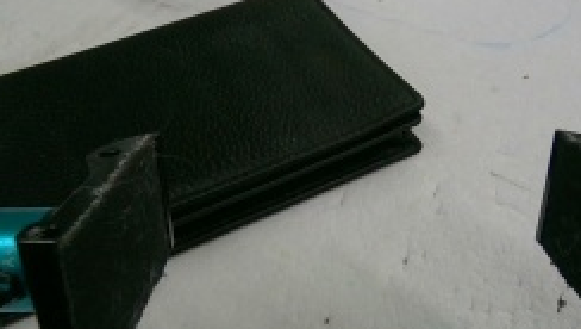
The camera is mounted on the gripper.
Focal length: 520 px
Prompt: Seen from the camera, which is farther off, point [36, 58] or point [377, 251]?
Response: point [36, 58]

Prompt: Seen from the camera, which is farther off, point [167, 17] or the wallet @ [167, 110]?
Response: point [167, 17]

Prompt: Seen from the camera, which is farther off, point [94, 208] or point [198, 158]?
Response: point [198, 158]

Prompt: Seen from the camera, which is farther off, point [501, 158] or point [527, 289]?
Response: point [501, 158]

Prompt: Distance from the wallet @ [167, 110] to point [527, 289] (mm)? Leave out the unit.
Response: 117

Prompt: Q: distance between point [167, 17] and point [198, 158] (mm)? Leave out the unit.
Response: 117

